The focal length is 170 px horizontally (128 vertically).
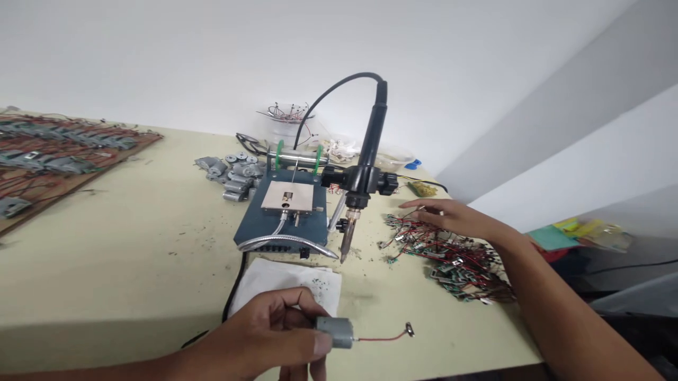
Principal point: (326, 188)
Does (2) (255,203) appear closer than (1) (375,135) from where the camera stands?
No

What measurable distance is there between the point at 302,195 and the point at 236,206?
151mm

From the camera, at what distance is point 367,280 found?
0.25m

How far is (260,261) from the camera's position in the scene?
0.802ft

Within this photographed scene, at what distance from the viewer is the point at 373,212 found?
36.9 centimetres

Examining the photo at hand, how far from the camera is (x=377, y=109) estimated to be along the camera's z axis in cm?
14.9

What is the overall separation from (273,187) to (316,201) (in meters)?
0.07

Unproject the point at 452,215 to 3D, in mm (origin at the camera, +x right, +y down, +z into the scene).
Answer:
(207, 60, 286)

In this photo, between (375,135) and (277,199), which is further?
(277,199)

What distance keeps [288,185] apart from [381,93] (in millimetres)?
180

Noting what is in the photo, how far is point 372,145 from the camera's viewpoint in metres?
0.15

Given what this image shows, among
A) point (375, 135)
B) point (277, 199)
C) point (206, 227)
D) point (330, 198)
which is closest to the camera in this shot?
point (375, 135)

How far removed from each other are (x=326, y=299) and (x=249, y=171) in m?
0.29

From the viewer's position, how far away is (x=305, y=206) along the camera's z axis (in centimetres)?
23.0

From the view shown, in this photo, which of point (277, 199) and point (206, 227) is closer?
point (277, 199)

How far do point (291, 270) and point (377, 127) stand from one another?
251 millimetres

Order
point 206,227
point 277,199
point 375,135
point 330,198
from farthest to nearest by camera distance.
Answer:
point 330,198
point 206,227
point 277,199
point 375,135

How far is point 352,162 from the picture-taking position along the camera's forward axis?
507 mm

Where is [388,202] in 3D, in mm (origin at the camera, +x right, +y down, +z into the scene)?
(141, 43, 403)

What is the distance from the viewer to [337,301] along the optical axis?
8.61 inches

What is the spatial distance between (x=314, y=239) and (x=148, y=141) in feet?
1.69

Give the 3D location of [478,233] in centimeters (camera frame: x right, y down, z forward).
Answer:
(22.8, 9.0, 26.2)

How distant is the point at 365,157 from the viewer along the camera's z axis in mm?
152
